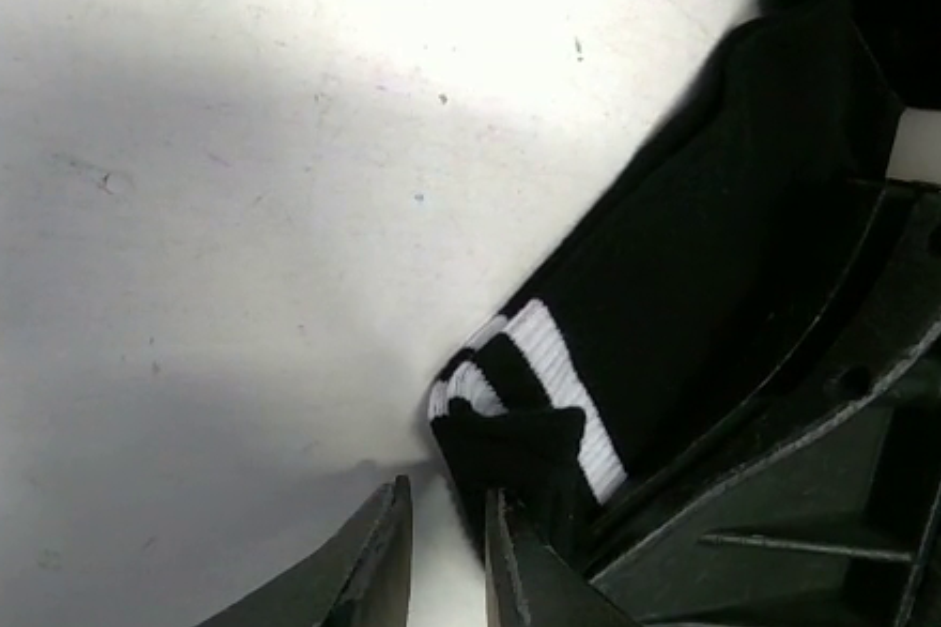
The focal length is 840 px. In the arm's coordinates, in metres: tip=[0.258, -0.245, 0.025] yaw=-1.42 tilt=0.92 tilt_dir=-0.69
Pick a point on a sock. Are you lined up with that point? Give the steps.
Sock: at (572, 394)
Spot straight below the gripper: (389, 478)
Offset right in the picture ≈ 0.046 m
Offset up in the picture ≈ 0.008 m
Picture right, in the arm's axes = (cos(yaw), sin(yaw)) = (cos(-1.42), sin(-1.42)) = (0.150, -0.989)
Picture up, in the arm's axes = (-sin(yaw), cos(yaw)) = (0.989, 0.150)
Move = offset right × picture right + offset up × picture up = 0.046 × (0.150, -0.989) + 0.008 × (0.989, 0.150) = (0.015, -0.044) m
Target = tip + move = (0.258, -0.245) + (0.015, -0.044) = (0.273, -0.289) m
Distance to move = √(0.015² + (-0.044)²) = 0.046 m
Lined up (within 0.02 m)? 0.046 ≥ 0.02, so no
